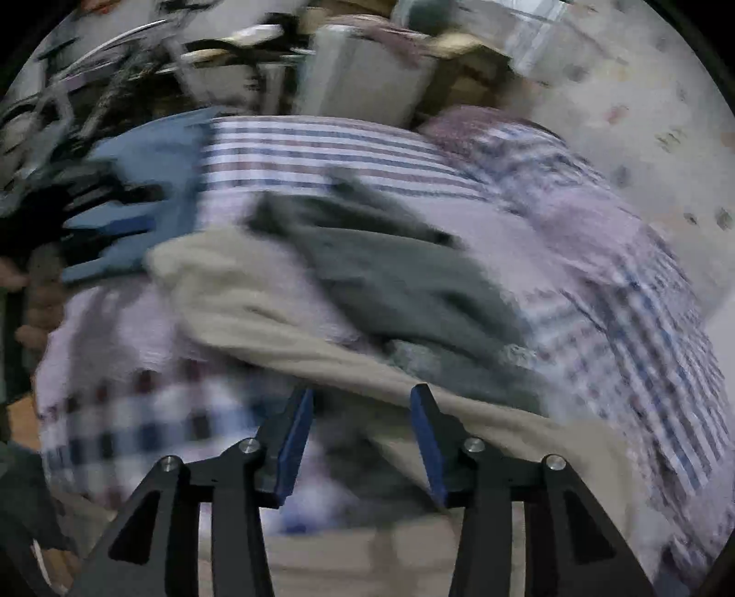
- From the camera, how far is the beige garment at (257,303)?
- Around 19.4 centimetres.
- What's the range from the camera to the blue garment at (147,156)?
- Its depth is about 24.4 centimetres.
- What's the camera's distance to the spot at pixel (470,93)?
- 82.7 centimetres, roughly.
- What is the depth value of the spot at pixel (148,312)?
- Its depth is about 18.5 centimetres.
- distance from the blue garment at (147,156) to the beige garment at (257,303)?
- Roughly 29.2 centimetres in a straight line.
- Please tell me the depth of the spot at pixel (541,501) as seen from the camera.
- Somewhere near 5.5 centimetres.
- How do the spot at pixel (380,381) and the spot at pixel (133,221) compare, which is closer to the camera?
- The spot at pixel (380,381) is nearer.
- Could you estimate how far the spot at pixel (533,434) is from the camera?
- It's roughly 17.8 centimetres from the lens.
